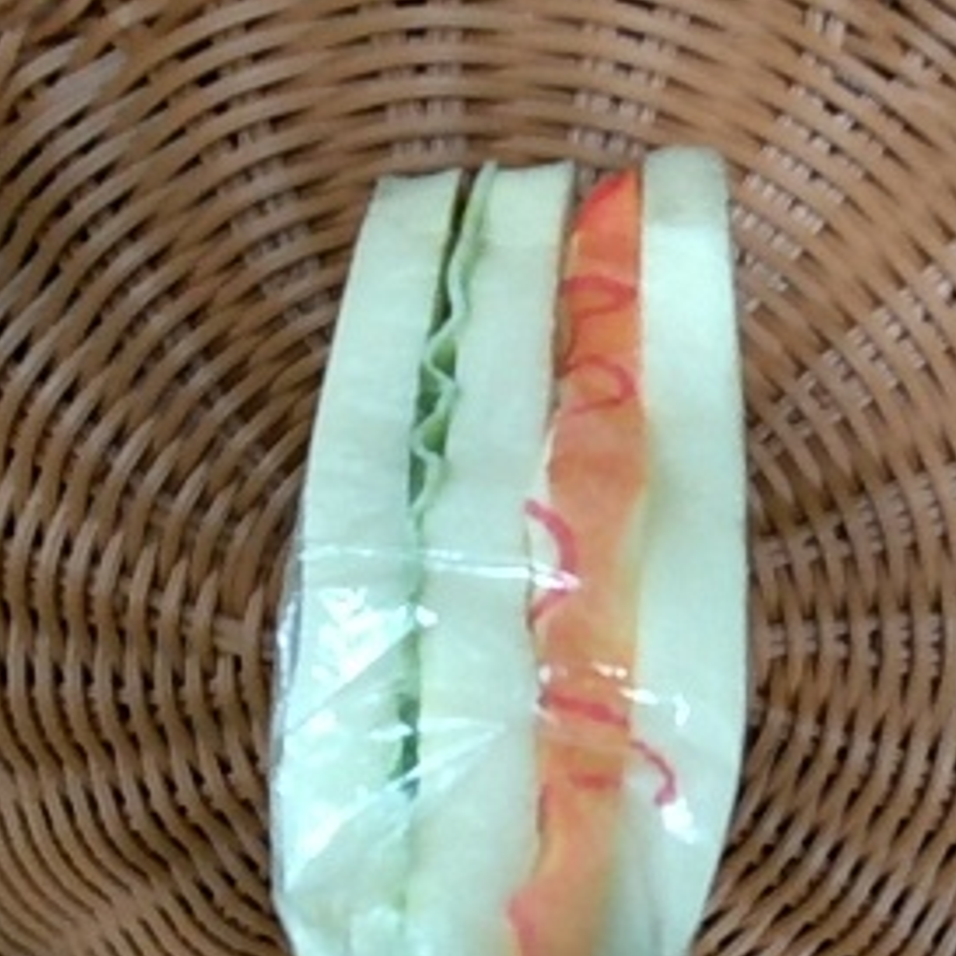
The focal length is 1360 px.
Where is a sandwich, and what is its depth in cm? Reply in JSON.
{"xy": [516, 751], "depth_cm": 13.6}
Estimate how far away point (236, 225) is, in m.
0.20
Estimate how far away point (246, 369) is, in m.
0.21
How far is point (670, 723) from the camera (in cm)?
14.1
